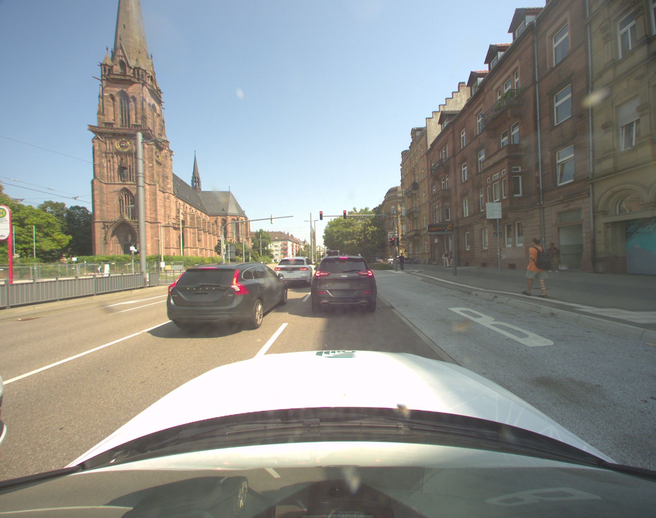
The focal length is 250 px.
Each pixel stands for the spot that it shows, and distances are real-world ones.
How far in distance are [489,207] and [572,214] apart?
419cm

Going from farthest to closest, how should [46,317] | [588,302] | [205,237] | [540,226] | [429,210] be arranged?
[205,237]
[429,210]
[540,226]
[46,317]
[588,302]

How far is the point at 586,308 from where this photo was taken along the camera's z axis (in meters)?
5.30

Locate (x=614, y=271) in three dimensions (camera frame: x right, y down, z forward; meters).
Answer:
(14.01, 0.69, 12.19)

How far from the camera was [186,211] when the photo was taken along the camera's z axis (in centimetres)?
7725

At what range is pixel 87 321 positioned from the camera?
695 centimetres

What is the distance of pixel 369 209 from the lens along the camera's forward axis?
68.7 m

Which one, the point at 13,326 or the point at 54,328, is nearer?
the point at 54,328

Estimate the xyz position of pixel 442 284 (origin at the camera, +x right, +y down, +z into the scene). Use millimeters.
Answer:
(5161, 1240, 11586)

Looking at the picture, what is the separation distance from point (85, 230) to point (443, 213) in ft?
296

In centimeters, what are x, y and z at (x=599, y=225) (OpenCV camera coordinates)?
(1359, -160, 1248)

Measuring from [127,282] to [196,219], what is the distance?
69.8 m

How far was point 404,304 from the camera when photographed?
7783mm

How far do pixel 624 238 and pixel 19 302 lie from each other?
2547 cm

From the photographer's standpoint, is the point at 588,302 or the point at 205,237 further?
the point at 205,237

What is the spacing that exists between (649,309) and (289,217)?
2177 centimetres

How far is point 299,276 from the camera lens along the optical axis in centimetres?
1264

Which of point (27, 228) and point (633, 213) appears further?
point (27, 228)

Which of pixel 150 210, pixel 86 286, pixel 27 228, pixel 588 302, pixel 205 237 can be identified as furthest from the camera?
pixel 205 237

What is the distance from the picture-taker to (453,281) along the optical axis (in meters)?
12.4

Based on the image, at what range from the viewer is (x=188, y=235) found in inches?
2698

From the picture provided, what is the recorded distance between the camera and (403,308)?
723 cm

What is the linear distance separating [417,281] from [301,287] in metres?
6.42
